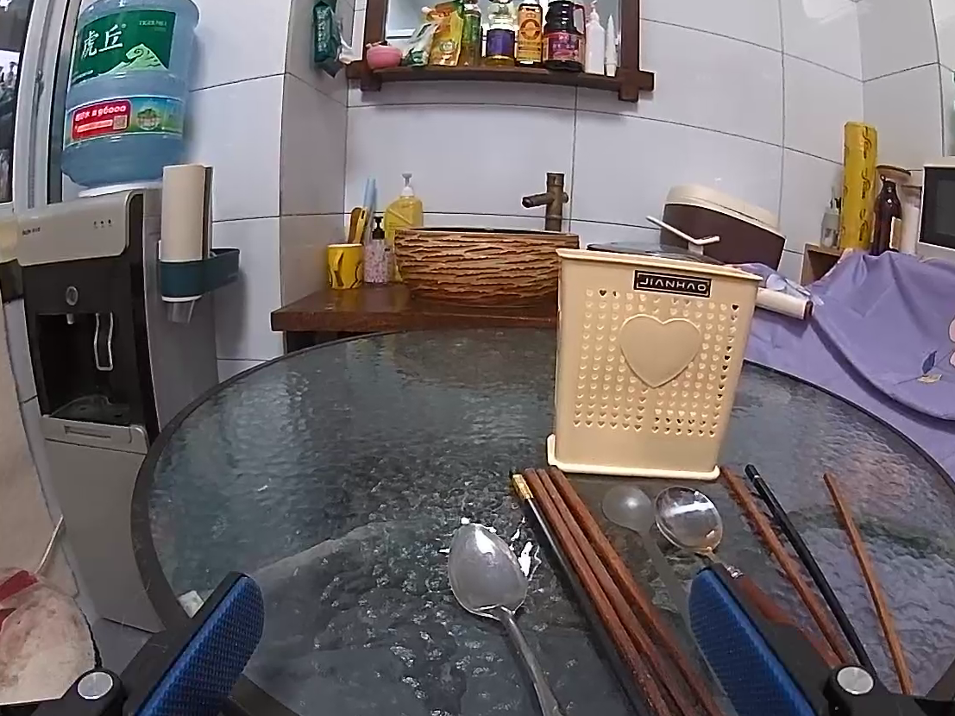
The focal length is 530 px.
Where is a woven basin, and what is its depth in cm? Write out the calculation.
Pixel: (458, 266)
Endpoints: (484, 303), (487, 229)
Apparent span = sqrt((487 - 484)^2 + (303 - 229)^2) = 74 px
Real span: about 13.6 cm
Depth = focal length * real span / apparent span = 530 * 13.6 / 74 = 97.4 cm
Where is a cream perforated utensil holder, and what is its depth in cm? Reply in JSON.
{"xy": [650, 332], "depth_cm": 33.6}
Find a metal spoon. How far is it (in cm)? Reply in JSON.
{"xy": [486, 577], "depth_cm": 24.4}
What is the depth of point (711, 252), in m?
1.047
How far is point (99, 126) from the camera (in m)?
0.640
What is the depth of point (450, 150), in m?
1.235
